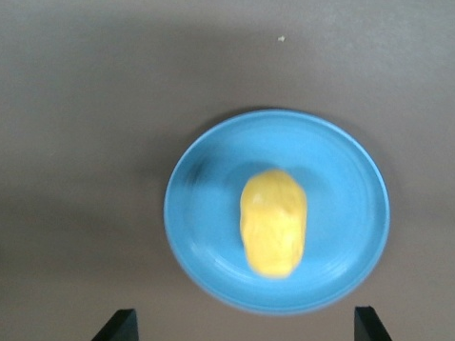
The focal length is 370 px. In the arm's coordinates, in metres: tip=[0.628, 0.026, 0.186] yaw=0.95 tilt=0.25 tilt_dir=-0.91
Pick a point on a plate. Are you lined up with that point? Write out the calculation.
Plate: pixel (344, 208)
Going straight down, the gripper lands at: (266, 198)
Error right in the image ≈ 0.067 m
Error up in the image ≈ -0.026 m
Image right, in the arm's axes = (cos(yaw), sin(yaw)) = (cos(0.95), sin(0.95)) = (0.582, 0.813)
Image up, in the arm's axes = (-sin(yaw), cos(yaw)) = (-0.813, 0.582)
Move = error right × image right + error up × image up = 0.067 × (0.582, 0.813) + (-0.026) × (-0.813, 0.582) = (0.060, 0.039) m
New position = tip + move = (0.628, 0.026) + (0.060, 0.039) = (0.688, 0.065) m
Distance to move = √(0.060² + 0.039²) = 0.072 m
Lined up (within 0.02 m)? 0.072 ≥ 0.02, so no
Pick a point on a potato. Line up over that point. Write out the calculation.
Potato: pixel (274, 221)
Going straight down, the gripper lands at: (266, 198)
Error right in the image ≈ 0.007 m
Error up in the image ≈ -0.016 m
Image right, in the arm's axes = (cos(yaw), sin(yaw)) = (cos(0.95), sin(0.95)) = (0.582, 0.813)
Image up, in the arm's axes = (-sin(yaw), cos(yaw)) = (-0.813, 0.582)
Move = error right × image right + error up × image up = 0.007 × (0.582, 0.813) + (-0.016) × (-0.813, 0.582) = (0.017, -0.004) m
New position = tip + move = (0.628, 0.026) + (0.017, -0.004) = (0.645, 0.022) m
Distance to move = √(0.017² + (-0.004)²) = 0.017 m
Lined up already (within 0.02 m)? 0.017 < 0.02, so yes
